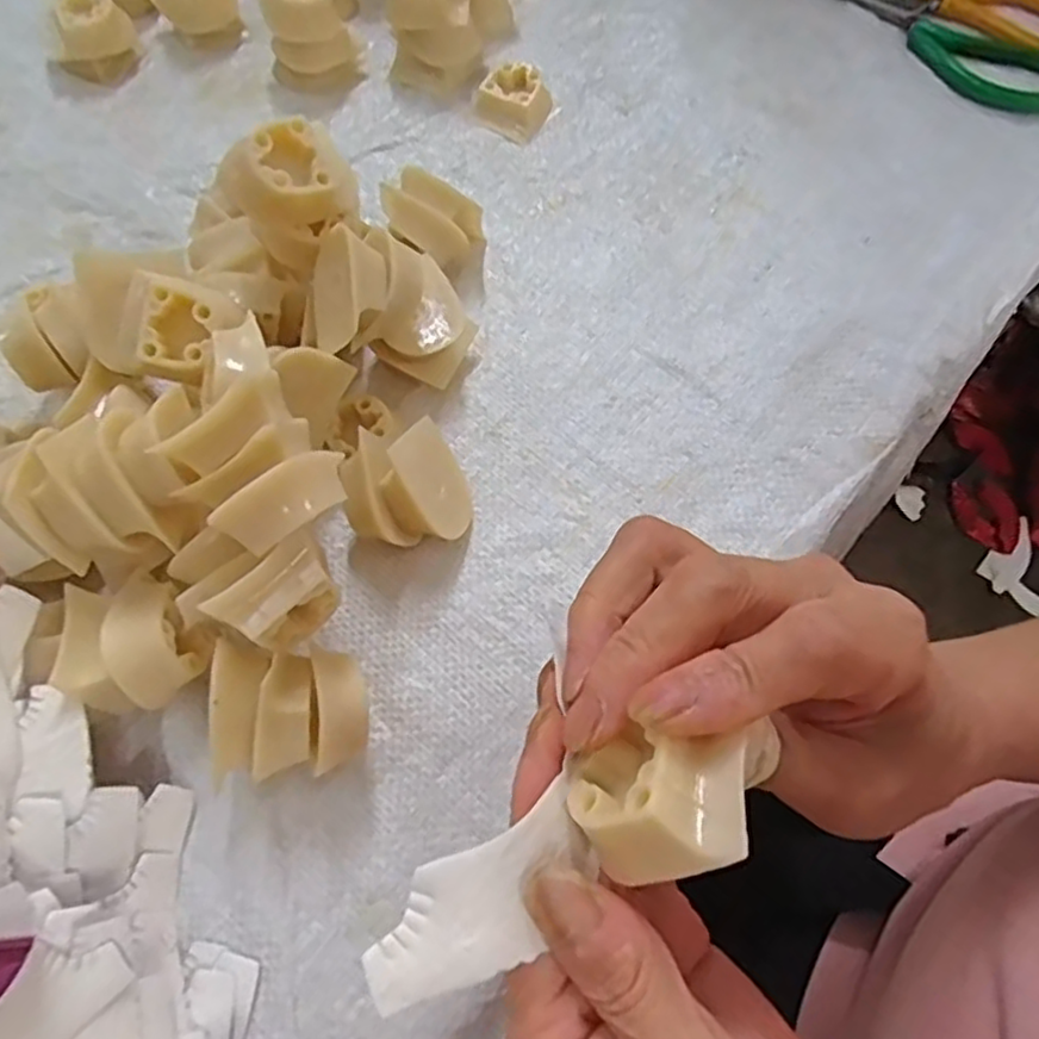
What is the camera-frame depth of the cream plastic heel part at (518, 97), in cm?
42.4
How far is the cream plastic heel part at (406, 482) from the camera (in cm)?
31.8
